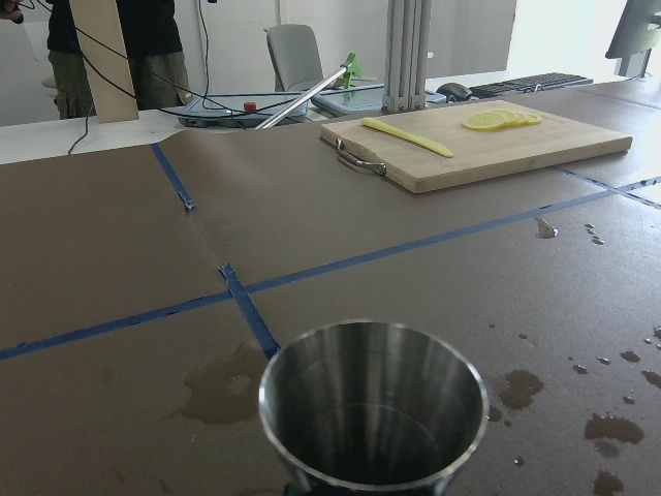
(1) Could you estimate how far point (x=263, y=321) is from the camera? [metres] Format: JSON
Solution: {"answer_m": 0.313}
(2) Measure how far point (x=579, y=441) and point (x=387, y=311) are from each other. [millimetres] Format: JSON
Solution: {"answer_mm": 132}
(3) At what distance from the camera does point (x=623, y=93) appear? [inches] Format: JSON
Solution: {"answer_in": 36.0}
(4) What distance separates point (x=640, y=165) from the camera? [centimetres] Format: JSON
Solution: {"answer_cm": 55.9}
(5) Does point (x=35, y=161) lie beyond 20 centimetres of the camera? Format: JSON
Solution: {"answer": true}
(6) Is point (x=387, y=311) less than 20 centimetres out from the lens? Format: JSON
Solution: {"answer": false}
